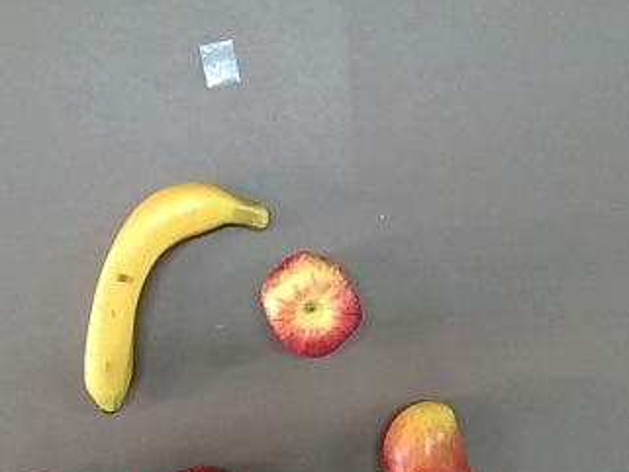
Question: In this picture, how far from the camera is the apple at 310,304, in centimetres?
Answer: 51.1 centimetres.

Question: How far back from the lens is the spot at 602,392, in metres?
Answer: 0.591 metres.

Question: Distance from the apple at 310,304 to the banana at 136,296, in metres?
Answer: 0.128 metres.

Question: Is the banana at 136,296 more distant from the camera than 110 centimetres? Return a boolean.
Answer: False

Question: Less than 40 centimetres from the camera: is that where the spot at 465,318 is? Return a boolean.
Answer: False

